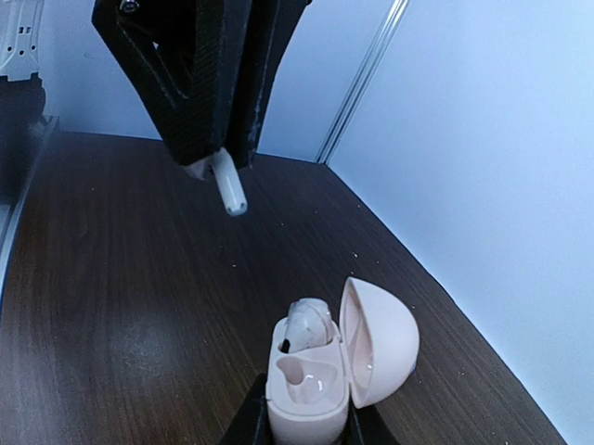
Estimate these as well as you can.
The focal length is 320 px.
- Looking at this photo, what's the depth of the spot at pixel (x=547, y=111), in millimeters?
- It's about 442 mm away.
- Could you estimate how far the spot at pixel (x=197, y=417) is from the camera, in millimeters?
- Approximately 228 mm.
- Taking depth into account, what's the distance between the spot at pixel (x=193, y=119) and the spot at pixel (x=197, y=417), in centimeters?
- I get 25.8 cm.
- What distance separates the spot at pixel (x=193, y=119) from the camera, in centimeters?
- About 7.5 cm.
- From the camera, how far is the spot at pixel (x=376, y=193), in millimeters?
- I'd say 779 mm.
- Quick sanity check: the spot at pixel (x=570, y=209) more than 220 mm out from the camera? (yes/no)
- yes
